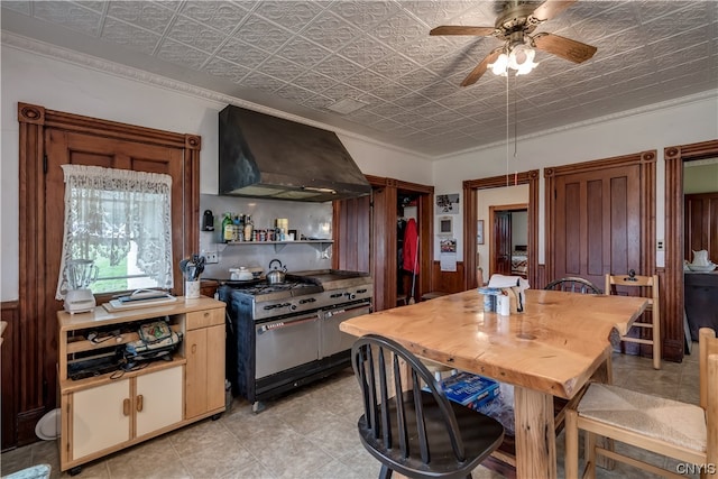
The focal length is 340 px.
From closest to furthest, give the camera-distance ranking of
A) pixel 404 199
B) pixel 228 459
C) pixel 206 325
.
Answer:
pixel 228 459 → pixel 206 325 → pixel 404 199

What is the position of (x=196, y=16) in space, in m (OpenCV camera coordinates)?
(-0.98, -1.35, 2.05)

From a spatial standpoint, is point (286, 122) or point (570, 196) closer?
point (286, 122)

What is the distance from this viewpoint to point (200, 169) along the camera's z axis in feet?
10.1

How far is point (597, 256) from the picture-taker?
13.1ft

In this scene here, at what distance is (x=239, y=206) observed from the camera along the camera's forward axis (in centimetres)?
335

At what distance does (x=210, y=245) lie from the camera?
313 centimetres

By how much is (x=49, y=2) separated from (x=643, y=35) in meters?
3.70

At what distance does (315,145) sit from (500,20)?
1996 millimetres

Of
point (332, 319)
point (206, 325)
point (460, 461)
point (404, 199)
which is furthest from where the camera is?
point (404, 199)

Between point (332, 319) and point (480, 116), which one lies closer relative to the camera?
point (332, 319)

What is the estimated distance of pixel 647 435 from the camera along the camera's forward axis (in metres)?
1.27

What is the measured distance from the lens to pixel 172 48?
239 centimetres

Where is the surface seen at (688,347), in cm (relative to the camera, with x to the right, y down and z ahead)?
(375, 123, 387)

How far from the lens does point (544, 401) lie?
125cm

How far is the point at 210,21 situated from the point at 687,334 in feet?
18.1

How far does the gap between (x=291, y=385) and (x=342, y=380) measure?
1.94ft

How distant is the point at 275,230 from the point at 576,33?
297cm

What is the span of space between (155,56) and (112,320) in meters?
1.88

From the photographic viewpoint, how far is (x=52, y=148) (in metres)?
2.39

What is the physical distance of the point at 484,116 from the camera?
149 inches

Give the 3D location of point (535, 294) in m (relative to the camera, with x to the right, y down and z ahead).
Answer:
(1.33, 0.42, 2.56)
